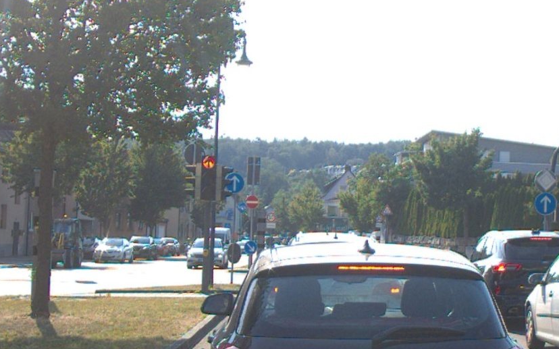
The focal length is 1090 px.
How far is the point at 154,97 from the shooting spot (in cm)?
1619

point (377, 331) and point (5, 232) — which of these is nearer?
point (377, 331)

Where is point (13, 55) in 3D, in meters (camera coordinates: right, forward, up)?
(-3.80, 15.85, 1.62)

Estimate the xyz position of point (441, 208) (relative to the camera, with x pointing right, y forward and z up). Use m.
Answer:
(9.27, 61.90, -1.88)

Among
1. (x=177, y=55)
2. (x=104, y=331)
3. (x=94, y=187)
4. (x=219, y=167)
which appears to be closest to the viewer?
(x=104, y=331)

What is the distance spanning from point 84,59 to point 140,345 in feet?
12.6

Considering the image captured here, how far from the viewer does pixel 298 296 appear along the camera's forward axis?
6.07 m

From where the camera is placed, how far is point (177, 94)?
16307 mm

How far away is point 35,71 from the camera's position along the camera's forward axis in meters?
16.5

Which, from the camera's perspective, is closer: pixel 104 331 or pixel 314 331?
pixel 314 331

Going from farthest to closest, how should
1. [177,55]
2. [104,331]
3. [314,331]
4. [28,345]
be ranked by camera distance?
1. [177,55]
2. [104,331]
3. [28,345]
4. [314,331]

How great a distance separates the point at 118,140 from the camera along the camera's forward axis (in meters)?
16.8

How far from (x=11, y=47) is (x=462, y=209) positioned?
51.3 m

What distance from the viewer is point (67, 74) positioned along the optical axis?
15234mm

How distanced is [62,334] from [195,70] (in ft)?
16.6

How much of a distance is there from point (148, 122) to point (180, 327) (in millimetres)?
3118

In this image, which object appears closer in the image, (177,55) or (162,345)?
(162,345)

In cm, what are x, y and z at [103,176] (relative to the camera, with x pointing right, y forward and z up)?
(-1216, 7609, -15)

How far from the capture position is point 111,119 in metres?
16.0

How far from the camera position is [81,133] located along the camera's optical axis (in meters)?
15.9

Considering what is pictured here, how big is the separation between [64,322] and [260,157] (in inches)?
1329

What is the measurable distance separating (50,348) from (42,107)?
487cm

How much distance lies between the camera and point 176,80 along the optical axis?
16.0 m
